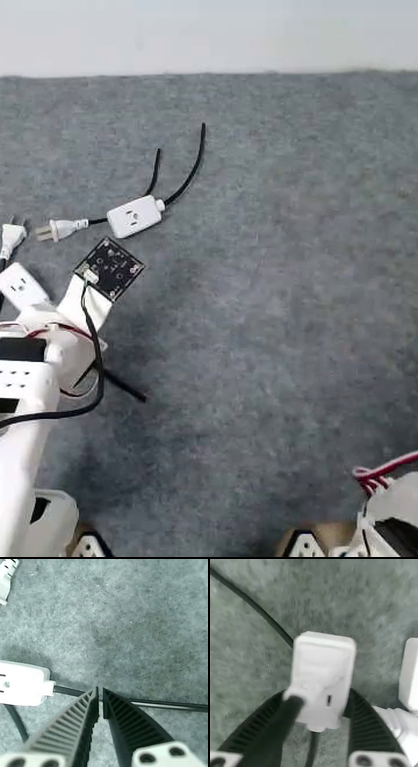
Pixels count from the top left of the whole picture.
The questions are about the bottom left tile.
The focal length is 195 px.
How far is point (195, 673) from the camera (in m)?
0.135
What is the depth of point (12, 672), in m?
0.141
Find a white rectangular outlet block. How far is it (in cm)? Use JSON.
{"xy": [13, 682], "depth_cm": 14.3}
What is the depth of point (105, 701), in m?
0.119
